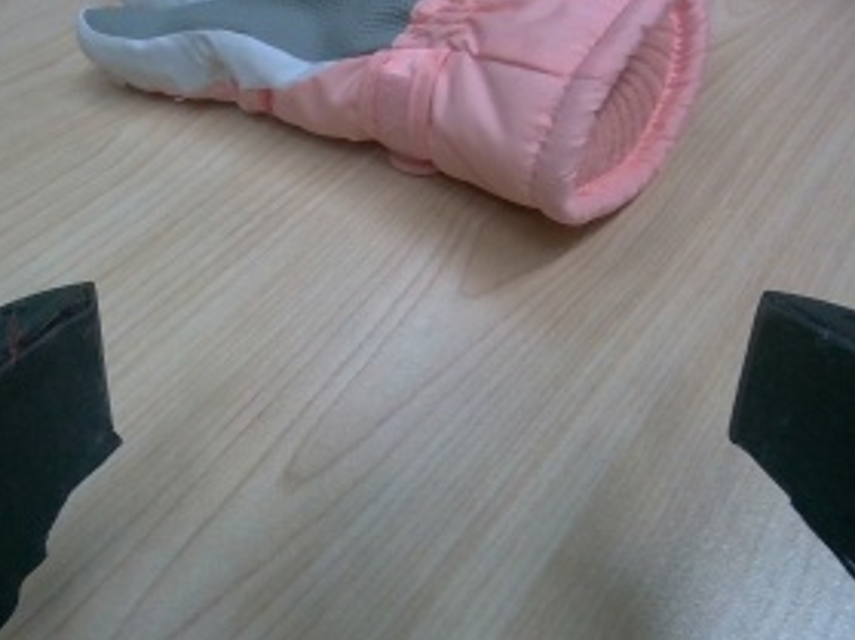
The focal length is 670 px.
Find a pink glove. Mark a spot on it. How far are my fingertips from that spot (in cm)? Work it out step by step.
Where the fingertips would meet: at (415, 335), depth ≈ 11.4 cm
Pink glove: at (461, 50), depth ≈ 16.5 cm
Forward = object depth − fingertip depth = 16.5 − 11.4 = 5.1 cm
Right of the fingertips ≈ 1.6 cm
Down from the fingertips ≈ -6.7 cm
Distance = √(forward² + right² + down²) = √(5.1² + 1.6² + (-6.7)²) = 8.6 cm
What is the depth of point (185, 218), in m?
0.19
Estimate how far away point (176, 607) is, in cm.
11.7
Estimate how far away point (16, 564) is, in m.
0.07
